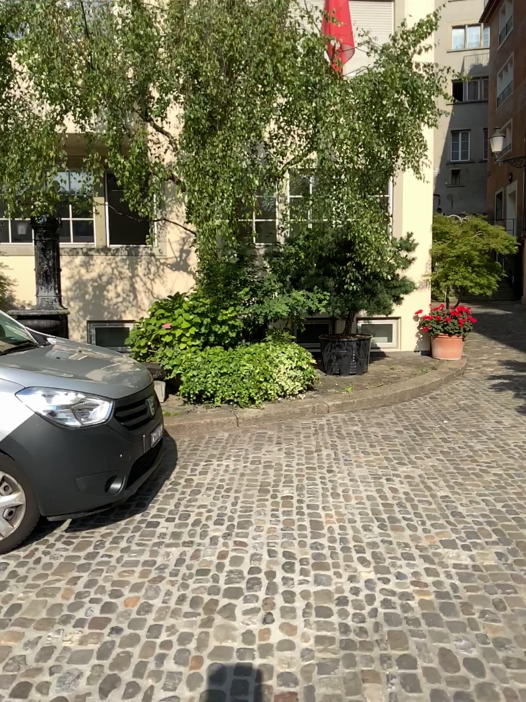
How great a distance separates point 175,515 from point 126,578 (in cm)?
80

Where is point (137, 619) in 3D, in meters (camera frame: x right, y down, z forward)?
(-0.56, 1.19, 2.56)

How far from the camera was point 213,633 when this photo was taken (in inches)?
96.7

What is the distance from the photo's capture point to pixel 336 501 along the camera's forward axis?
151 inches

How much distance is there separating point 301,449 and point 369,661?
272cm

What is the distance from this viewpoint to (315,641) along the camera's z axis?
2.40m

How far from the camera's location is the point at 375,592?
2.75 metres

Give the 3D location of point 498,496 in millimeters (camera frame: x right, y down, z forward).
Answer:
(1554, 976, 3857)

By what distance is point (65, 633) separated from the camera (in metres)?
2.47

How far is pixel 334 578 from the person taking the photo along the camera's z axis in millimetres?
2879

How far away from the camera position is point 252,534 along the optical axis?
11.1ft

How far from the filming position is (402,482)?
4.12 m

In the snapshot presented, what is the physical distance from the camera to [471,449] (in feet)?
15.8

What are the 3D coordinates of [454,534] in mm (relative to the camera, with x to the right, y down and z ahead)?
(1089, 1060, 3326)

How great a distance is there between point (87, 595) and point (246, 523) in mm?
1074
